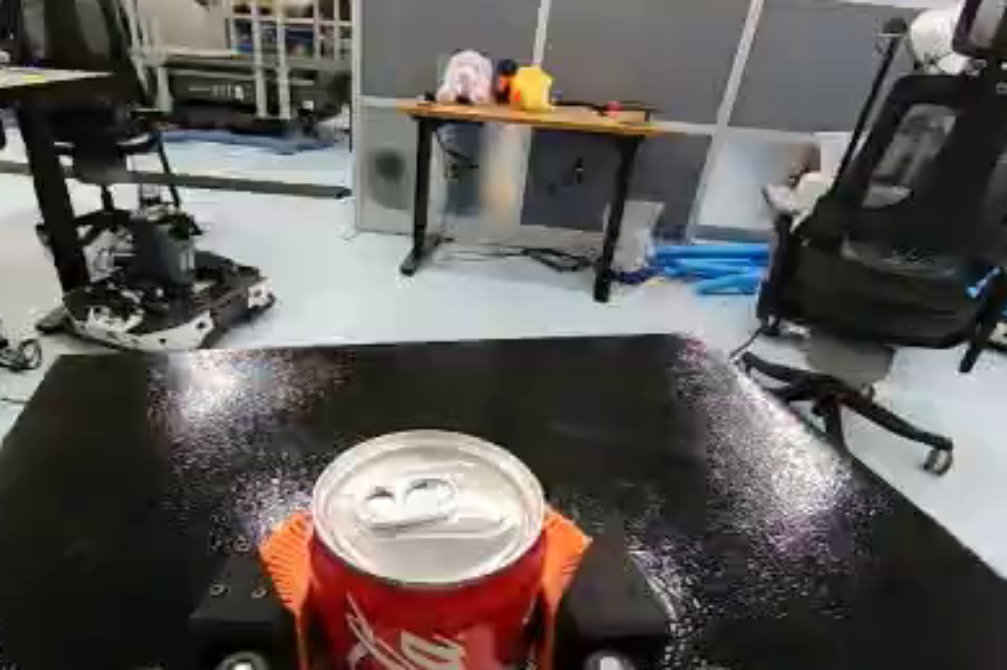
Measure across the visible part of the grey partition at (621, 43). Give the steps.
Physical span ≈ 77.5 cm
Edge pixels: (547, 31), (731, 61)
Apparent span = √((731 - 547)² + (61 - 31)²) = 186 px
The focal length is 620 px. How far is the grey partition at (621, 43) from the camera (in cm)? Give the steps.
Distance from the camera = focal length × physical span / apparent span = 620 × 77.5 / 186 = 258.3 cm
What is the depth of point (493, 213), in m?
3.125
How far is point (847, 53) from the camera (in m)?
2.493
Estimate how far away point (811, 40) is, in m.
2.489
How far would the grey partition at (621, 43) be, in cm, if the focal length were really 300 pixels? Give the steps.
Distance from the camera = focal length × physical span / apparent span = 300 × 77.5 / 186 = 125.0 cm
